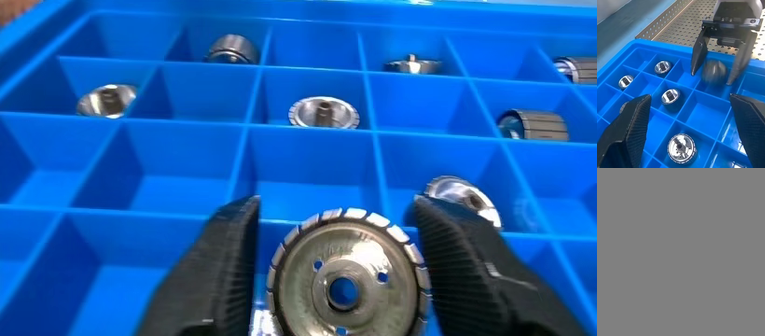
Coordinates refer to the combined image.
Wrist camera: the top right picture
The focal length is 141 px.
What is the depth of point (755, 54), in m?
0.267
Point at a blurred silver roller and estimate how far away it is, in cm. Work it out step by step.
Location: (713, 70)
Opposite edges: (702, 71), (727, 74)
Size in pixels = √((727 − 702)² + (74 − 71)²) = 25 px
Physical size ≈ 3.6 cm
Distance from the camera = focal length × physical size / size in pixels = 141 × 3.6 / 25 = 20.3 cm
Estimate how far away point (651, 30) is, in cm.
40.0
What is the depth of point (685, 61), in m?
0.253
